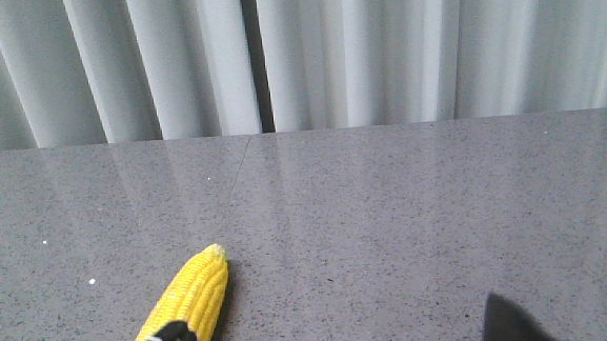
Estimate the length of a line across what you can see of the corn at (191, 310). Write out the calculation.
True size: about 4.6 cm
Edge pixels: (163, 294), (215, 324)
Apparent size = sqrt((215 - 163)^2 + (324 - 294)^2) = 60 px
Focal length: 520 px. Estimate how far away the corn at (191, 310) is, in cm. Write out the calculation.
Depth = focal length * true size / apparent size = 520 * 4.6 / 60 = 39.9 cm
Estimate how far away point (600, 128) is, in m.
0.715
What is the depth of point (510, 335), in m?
0.100
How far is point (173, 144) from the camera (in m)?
0.776
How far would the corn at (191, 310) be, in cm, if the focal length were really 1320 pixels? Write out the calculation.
Depth = focal length * true size / apparent size = 1320 * 4.6 / 60 = 101.2 cm
